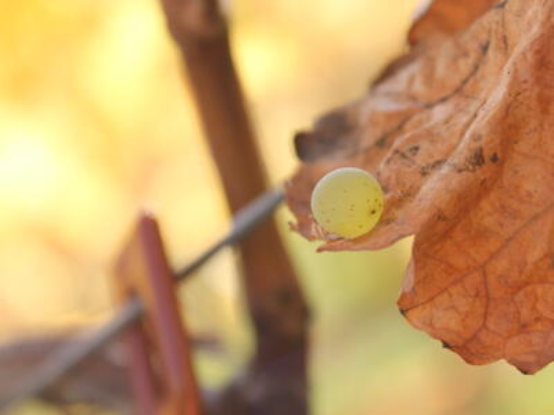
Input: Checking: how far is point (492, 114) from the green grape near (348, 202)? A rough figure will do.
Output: roughly 0.03 m
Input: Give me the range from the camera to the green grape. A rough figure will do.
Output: roughly 0.24 m
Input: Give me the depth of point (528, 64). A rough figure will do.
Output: roughly 0.25 m
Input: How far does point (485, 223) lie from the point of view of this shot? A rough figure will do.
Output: roughly 0.25 m
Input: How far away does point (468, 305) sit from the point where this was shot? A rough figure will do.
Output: roughly 0.25 m
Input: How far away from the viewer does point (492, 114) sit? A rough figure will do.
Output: roughly 0.25 m
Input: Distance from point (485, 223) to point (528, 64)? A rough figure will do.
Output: roughly 0.03 m
